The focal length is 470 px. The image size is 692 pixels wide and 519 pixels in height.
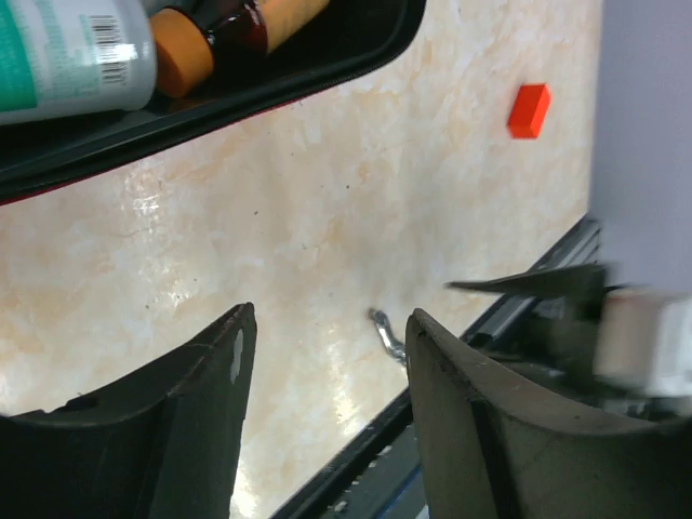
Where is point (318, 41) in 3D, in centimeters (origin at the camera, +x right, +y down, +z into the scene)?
(-1.3, -10.1, 21.6)

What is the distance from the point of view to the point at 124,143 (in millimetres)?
126

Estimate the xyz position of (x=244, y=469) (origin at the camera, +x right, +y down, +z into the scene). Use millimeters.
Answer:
(-66, 136, 299)

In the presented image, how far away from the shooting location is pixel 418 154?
0.377 meters

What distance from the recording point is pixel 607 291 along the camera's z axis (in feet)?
0.817

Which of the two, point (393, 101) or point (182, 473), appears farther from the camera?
point (393, 101)

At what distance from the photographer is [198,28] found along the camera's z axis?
0.173 metres

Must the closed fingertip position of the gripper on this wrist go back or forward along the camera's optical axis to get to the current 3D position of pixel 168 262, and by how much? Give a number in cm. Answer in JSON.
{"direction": "forward", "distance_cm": 8.3}

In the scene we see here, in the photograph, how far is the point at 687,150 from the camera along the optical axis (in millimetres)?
688

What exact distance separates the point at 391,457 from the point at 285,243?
252 millimetres

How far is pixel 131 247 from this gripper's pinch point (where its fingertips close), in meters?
0.120

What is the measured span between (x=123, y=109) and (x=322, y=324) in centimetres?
20.2

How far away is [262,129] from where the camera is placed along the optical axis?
26.0cm

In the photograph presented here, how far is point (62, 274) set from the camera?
0.196 meters

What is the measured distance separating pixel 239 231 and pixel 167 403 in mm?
196

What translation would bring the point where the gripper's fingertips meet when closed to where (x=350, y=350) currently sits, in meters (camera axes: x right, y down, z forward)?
(0.010, 0.051, 0.210)

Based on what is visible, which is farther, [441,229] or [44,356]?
[441,229]

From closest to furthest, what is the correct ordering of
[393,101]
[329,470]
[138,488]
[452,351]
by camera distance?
[138,488] → [452,351] → [393,101] → [329,470]

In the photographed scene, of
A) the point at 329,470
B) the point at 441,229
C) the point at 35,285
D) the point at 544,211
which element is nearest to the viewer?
the point at 35,285

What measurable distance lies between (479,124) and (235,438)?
398 mm

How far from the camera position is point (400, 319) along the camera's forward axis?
40.2cm

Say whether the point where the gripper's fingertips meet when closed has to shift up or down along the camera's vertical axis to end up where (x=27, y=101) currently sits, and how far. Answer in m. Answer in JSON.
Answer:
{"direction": "up", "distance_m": 0.067}

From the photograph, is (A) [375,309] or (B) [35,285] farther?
(A) [375,309]

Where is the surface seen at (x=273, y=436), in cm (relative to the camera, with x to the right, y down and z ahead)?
(-5.0, 11.9, 31.3)

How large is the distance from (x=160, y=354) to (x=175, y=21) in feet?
0.516

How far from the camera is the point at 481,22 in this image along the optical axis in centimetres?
41.2

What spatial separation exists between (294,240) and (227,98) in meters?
0.153
